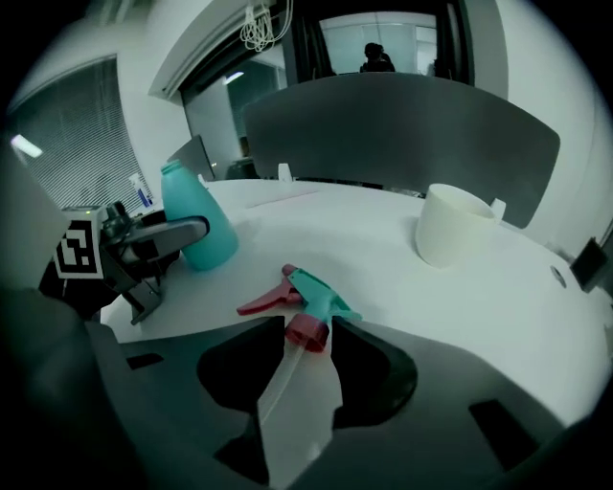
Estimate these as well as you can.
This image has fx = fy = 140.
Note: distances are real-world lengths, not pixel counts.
The vector from point [234, 158] to point [305, 343] has a length of 203.8 cm.
The estimated depth of the red collar located at [309, 331] from the camera is 9.3 cm.
Point [261, 137] and the red collar located at [309, 331] sit about 48.3 cm from each other.
The photo places point [415, 127] at a depth of 18.5 cm.
